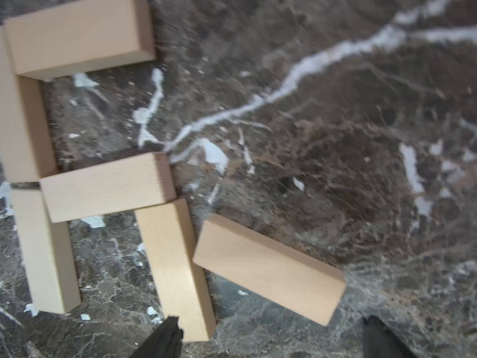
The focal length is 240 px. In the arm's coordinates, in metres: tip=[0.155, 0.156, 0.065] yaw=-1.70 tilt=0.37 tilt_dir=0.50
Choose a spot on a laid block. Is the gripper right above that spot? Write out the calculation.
Laid block: pixel (292, 279)
Where the gripper would land: (289, 274)
Gap right in the image ≈ 0.002 m
Gap up in the image ≈ -0.003 m
Image right, in the arm's axes = (cos(yaw), sin(yaw)) = (cos(-1.70), sin(-1.70)) = (-0.129, -0.992)
Image up, in the arm's axes = (-sin(yaw), cos(yaw)) = (0.992, -0.129)
Move = gap right × image right + gap up × image up = 0.002 × (-0.129, -0.992) + (-0.003) × (0.992, -0.129) = (-0.003, -0.002) m
Goal = tip + move = (0.155, 0.156) + (-0.003, -0.002) = (0.152, 0.154) m
Distance to move = √((-0.003)² + (-0.002)²) = 0.004 m
Lined up (within 0.02 m)? 0.004 < 0.02, so yes
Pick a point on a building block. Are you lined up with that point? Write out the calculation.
Building block: pixel (165, 226)
Where the gripper would land: (289, 274)
Gap right in the image ≈ -0.078 m
Gap up in the image ≈ 0.023 m
Image right, in the arm's axes = (cos(yaw), sin(yaw)) = (cos(-1.70), sin(-1.70)) = (-0.129, -0.992)
Image up, in the arm's axes = (-sin(yaw), cos(yaw)) = (0.992, -0.129)
Move = gap right × image right + gap up × image up = -0.078 × (-0.129, -0.992) + 0.023 × (0.992, -0.129) = (0.033, 0.074) m
Goal = tip + move = (0.155, 0.156) + (0.033, 0.074) = (0.188, 0.230) m
Distance to move = √(0.033² + 0.074²) = 0.081 m
Lined up (within 0.02 m)? 0.081 ≥ 0.02, so no
